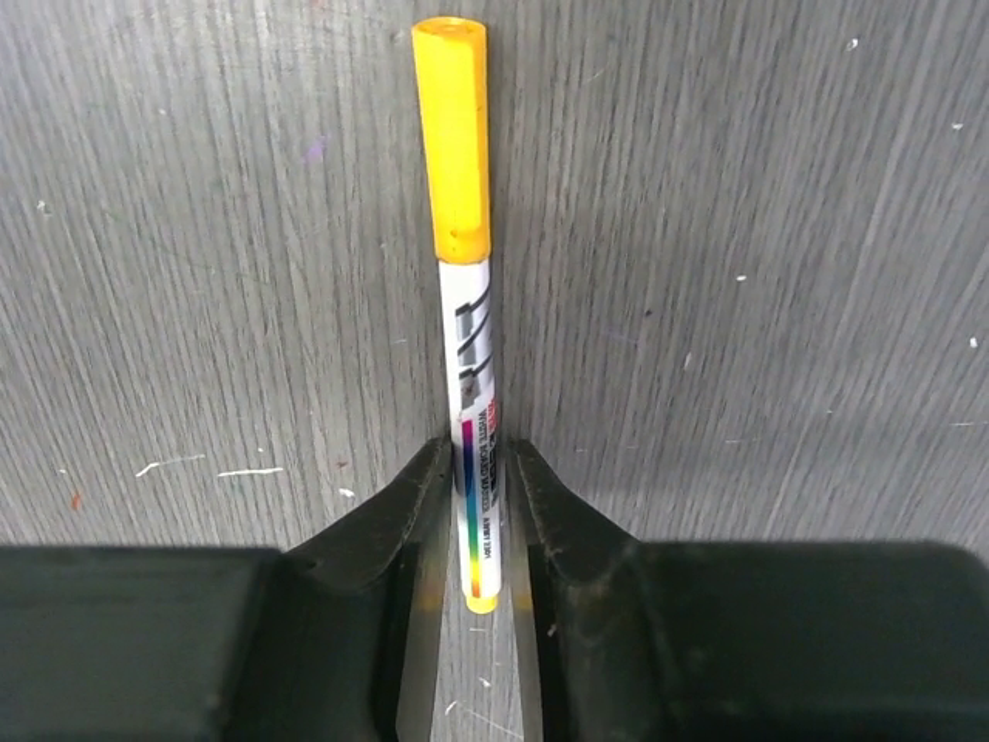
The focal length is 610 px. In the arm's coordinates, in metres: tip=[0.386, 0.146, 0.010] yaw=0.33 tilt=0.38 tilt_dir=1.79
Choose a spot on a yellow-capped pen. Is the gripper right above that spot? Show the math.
Yellow-capped pen: at (448, 45)
Where the gripper would land: (477, 450)
Error right in the picture ≈ -0.004 m
Error up in the picture ≈ 0.088 m
Picture right, in the arm's axes = (cos(yaw), sin(yaw)) = (cos(0.33), sin(0.33)) = (0.946, 0.324)
Picture up, in the arm's axes = (-sin(yaw), cos(yaw)) = (-0.324, 0.946)
Move = error right × picture right + error up × picture up = -0.004 × (0.946, 0.324) + 0.088 × (-0.324, 0.946) = (-0.032, 0.082) m
New position = tip + move = (0.386, 0.146) + (-0.032, 0.082) = (0.354, 0.228) m
Length of the move = √((-0.032)² + 0.082²) = 0.088 m
Lined up (within 0.02 m)? 0.088 ≥ 0.02, so no
